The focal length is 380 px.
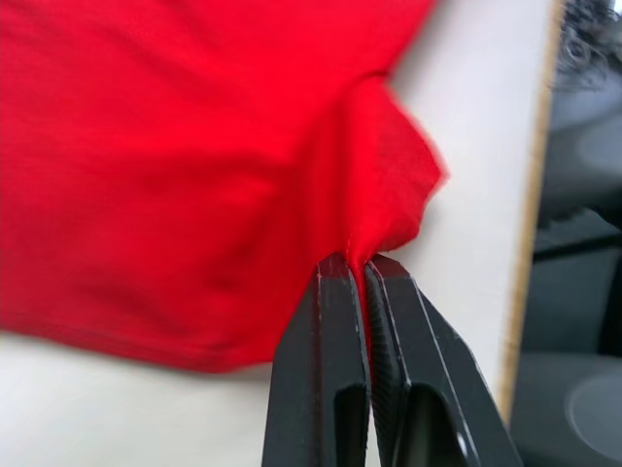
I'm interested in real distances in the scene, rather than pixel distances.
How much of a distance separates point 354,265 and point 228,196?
0.09 m

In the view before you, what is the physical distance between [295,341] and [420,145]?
0.11m

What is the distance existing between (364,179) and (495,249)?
10.3cm

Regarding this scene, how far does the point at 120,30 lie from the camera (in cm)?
18.0

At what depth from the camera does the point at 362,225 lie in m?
0.09

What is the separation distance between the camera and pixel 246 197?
16.0 cm

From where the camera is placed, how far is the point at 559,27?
24.8cm

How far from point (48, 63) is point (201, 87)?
0.228ft

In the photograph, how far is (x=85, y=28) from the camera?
0.18 metres

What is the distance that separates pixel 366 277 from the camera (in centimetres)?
7.9

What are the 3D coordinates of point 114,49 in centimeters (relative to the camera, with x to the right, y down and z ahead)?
(-9.3, -8.7, 17.9)

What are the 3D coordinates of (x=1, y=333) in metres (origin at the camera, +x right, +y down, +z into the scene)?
(-0.119, 0.039, 0.145)

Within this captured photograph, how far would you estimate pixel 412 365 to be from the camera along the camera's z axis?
60mm

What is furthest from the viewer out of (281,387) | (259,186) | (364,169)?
(259,186)

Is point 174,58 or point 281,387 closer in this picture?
point 281,387

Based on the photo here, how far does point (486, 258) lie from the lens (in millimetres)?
176

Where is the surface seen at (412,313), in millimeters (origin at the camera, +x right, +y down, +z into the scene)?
(18, 14, 68)

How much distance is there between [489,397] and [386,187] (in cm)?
6.4

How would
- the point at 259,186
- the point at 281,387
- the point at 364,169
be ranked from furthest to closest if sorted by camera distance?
the point at 259,186 > the point at 364,169 > the point at 281,387

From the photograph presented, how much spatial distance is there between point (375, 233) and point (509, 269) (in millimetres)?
114

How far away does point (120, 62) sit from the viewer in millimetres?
178

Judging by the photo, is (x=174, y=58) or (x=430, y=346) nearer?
(x=430, y=346)

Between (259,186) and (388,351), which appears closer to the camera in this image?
(388,351)
